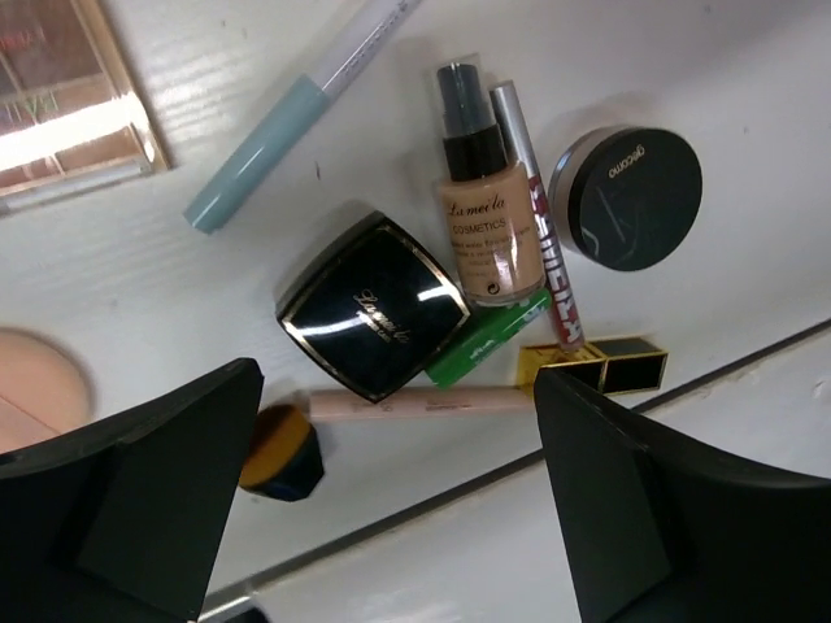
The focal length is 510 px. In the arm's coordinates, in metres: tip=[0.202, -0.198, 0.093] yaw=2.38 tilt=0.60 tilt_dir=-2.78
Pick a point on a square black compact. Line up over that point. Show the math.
Square black compact: at (374, 306)
Going straight down, the gripper lands at: (355, 303)
Error right in the image ≈ 0.007 m
Error up in the image ≈ -0.002 m
Image right, in the arm's axes = (cos(yaw), sin(yaw)) = (cos(2.38), sin(2.38)) = (-0.724, 0.690)
Image up, in the arm's axes = (-sin(yaw), cos(yaw)) = (-0.690, -0.724)
Move = error right * image right + error up * image up = 0.007 * (-0.724, 0.690) + (-0.002) * (-0.690, -0.724) = (-0.004, 0.006) m
Target = tip + move = (0.202, -0.198) + (-0.004, 0.006) = (0.198, -0.192) m
Length of the move = sqrt((-0.004)^2 + 0.006^2) = 0.007 m
Already lined up (within 0.02 m)? 0.007 < 0.02, so yes
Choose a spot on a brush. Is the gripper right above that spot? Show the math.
Brush: at (279, 452)
Going straight down, the gripper lands at: (355, 303)
Error right in the image ≈ -0.035 m
Error up in the image ≈ -0.064 m
Image right, in the arm's axes = (cos(yaw), sin(yaw)) = (cos(2.38), sin(2.38)) = (-0.724, 0.690)
Image up, in the arm's axes = (-sin(yaw), cos(yaw)) = (-0.690, -0.724)
Move = error right * image right + error up * image up = -0.035 * (-0.724, 0.690) + (-0.064) * (-0.690, -0.724) = (0.070, 0.022) m
Target = tip + move = (0.202, -0.198) + (0.070, 0.022) = (0.272, -0.176) m
Length of the move = sqrt(0.070^2 + 0.022^2) = 0.073 m
Lined up (within 0.02 m)? 0.073 >= 0.02, so no
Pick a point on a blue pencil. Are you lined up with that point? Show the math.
Blue pencil: at (300, 109)
Going straight down, the gripper lands at: (355, 303)
Error right in the image ≈ -0.017 m
Error up in the image ≈ 0.075 m
Image right, in the arm's axes = (cos(yaw), sin(yaw)) = (cos(2.38), sin(2.38)) = (-0.724, 0.690)
Image up, in the arm's axes = (-sin(yaw), cos(yaw)) = (-0.690, -0.724)
Move = error right * image right + error up * image up = -0.017 * (-0.724, 0.690) + 0.075 * (-0.690, -0.724) = (-0.039, -0.066) m
Target = tip + move = (0.202, -0.198) + (-0.039, -0.066) = (0.163, -0.264) m
Length of the move = sqrt((-0.039)^2 + (-0.066)^2) = 0.077 m
Lined up (within 0.02 m)? 0.077 >= 0.02, so no
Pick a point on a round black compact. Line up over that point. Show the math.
Round black compact: at (625, 196)
Going straight down, the gripper lands at: (355, 303)
Error right in the image ≈ 0.114 m
Error up in the image ≈ 0.041 m
Image right, in the arm's axes = (cos(yaw), sin(yaw)) = (cos(2.38), sin(2.38)) = (-0.724, 0.690)
Image up, in the arm's axes = (-sin(yaw), cos(yaw)) = (-0.690, -0.724)
Move = error right * image right + error up * image up = 0.114 * (-0.724, 0.690) + 0.041 * (-0.690, -0.724) = (-0.111, 0.049) m
Target = tip + move = (0.202, -0.198) + (-0.111, 0.049) = (0.091, -0.149) m
Length of the move = sqrt((-0.111)^2 + 0.049^2) = 0.121 m
Already lined up (within 0.02 m)? 0.121 >= 0.02, so no
